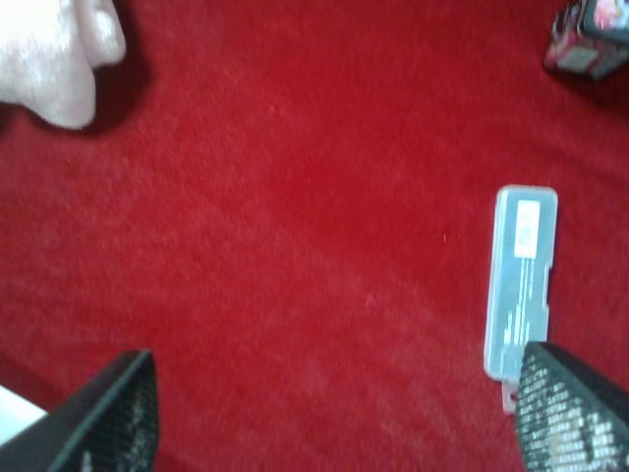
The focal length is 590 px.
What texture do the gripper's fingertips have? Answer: Ridged, with raised bumps
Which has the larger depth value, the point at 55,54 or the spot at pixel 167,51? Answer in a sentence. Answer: Out of the point at 55,54 and the spot at pixel 167,51, the one further from the camera is the spot at pixel 167,51.
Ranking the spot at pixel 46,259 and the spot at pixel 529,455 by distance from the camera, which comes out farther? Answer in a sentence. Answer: Checking the spot at pixel 46,259 against the spot at pixel 529,455, the farther from the camera turns out to be the spot at pixel 46,259.
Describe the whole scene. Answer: A red, fabric-like surface fills most of the view, with a slim, light blue-grey object lying on the right. A white object is partly visible at the top left, a dark object with a colourful patch is at the top right, and something pale is at the bottom left. Two dark, textured gripper fingertips come in from the bottom corners.
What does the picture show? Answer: A gripper's dark fingertips reach over a red fabric surface with a slim, light blue-grey object on it and other items at the edges.
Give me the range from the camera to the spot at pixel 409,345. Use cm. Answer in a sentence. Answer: The camera is separated from the spot at pixel 409,345 by 39.9 centimetres.
